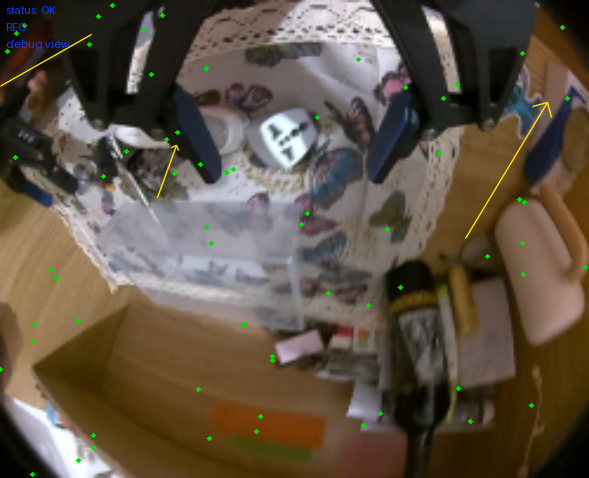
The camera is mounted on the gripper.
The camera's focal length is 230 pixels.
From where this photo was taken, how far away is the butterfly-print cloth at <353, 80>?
I'd estimate 12.0cm.
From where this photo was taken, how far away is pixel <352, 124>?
I'd say 14.8cm.
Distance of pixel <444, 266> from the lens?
It's about 26.7cm away.
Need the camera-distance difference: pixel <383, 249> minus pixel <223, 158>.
5.4cm behind.
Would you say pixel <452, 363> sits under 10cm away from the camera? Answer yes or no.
No.
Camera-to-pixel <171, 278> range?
It's roughly 36.7cm from the lens.
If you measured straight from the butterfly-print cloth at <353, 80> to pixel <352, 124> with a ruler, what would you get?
They're about 3.6cm apart.
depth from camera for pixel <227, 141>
It's about 14.4cm away.
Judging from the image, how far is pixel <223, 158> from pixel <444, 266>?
Roughly 30.8cm in a straight line.
